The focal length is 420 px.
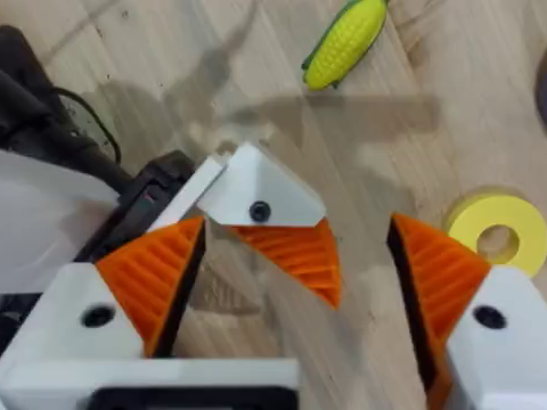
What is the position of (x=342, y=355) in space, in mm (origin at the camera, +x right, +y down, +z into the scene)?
(68, 149, 413)

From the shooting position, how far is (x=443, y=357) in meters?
0.095

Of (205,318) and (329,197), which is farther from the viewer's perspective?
(205,318)

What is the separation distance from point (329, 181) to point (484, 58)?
16.4 cm

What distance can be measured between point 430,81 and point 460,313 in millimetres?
291

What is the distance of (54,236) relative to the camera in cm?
17.6

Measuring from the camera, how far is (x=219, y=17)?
1.148ft

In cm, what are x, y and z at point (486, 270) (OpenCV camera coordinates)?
(6.2, 1.9, 12.0)

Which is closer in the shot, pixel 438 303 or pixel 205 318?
pixel 438 303

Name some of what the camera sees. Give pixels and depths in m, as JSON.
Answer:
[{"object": "yellow vegetable", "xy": [345, 41], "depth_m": 0.319}]

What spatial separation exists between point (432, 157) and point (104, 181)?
27.4cm

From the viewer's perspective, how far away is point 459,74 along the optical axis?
34.6 cm

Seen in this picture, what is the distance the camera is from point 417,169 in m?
0.367

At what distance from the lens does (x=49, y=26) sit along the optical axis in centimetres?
36.2

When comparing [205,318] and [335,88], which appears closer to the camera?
[335,88]

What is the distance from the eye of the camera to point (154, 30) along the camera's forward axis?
35.6 cm

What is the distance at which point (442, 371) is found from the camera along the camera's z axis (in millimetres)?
93

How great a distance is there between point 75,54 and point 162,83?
3.15 inches
